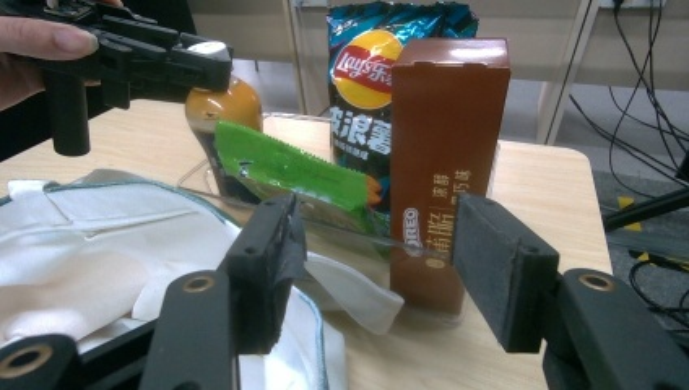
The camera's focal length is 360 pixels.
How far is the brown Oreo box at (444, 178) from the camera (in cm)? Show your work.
Physical size: about 5.2 cm
Edge pixels: (390, 178), (490, 179)
Size in pixels = sqrt((490 - 390)^2 + (179 - 178)^2) = 100 px
Depth = focal length * physical size / size in pixels = 360 * 5.2 / 100 = 18.7 cm
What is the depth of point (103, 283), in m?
0.277
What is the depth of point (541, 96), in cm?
180.8
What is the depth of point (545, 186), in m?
0.394
